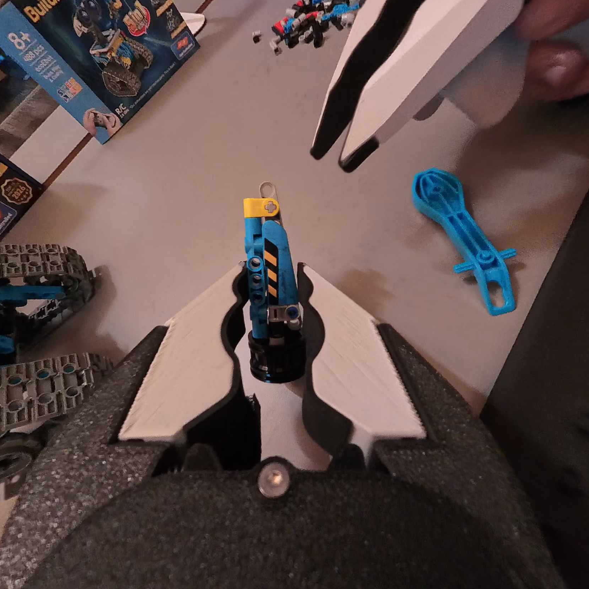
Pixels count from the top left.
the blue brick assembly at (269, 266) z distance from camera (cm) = 12.8
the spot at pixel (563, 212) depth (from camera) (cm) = 16.1
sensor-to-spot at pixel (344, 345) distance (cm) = 8.8
